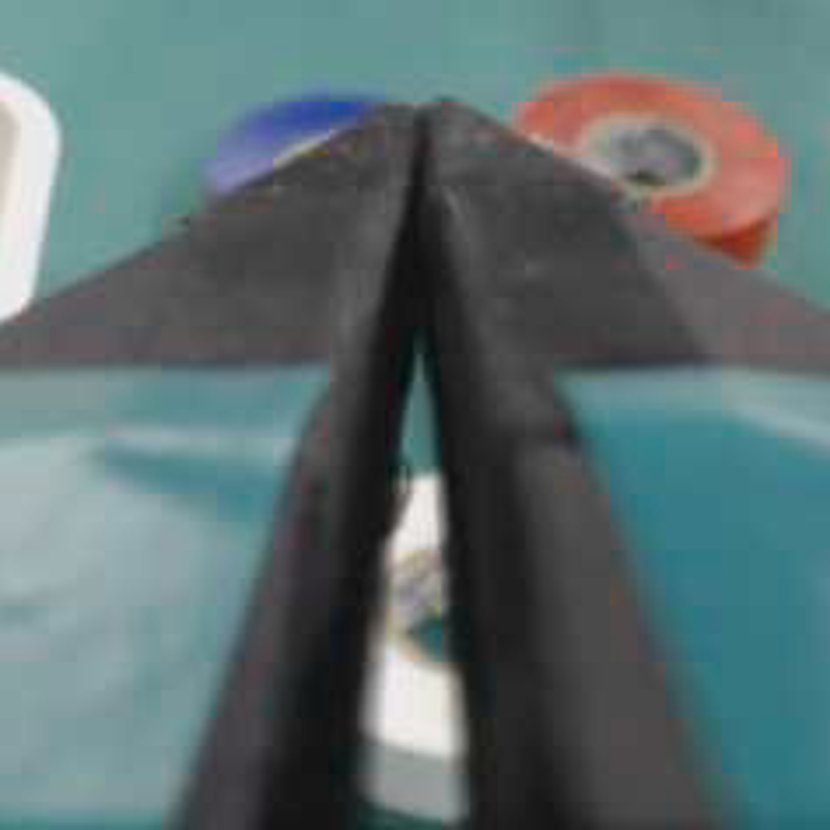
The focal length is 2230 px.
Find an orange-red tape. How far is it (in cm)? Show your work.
Position in the image: (653, 152)
Endpoints: (547, 88), (782, 205)
Size in the image = √((782 − 547)² + (205 − 88)²) = 263 px
Real size ≈ 7.2 cm
Distance from the camera = focal length × real size ÷ size in the image = 2230 × 7.2 ÷ 263 = 61.0 cm
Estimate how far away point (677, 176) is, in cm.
57.2
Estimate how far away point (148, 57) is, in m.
0.647
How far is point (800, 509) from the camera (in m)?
0.093
